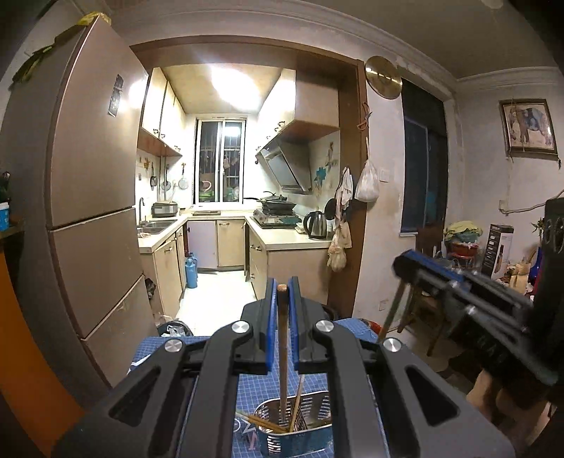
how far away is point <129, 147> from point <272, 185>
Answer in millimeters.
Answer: 2492 mm
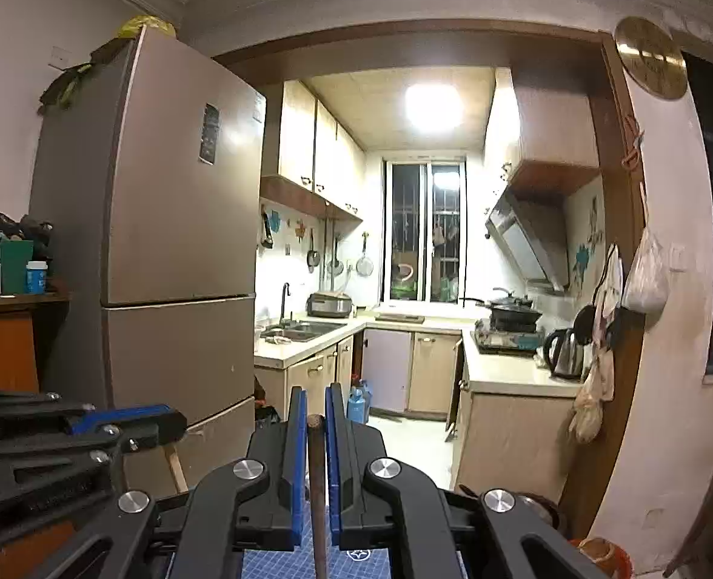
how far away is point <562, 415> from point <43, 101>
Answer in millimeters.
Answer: 2269 mm
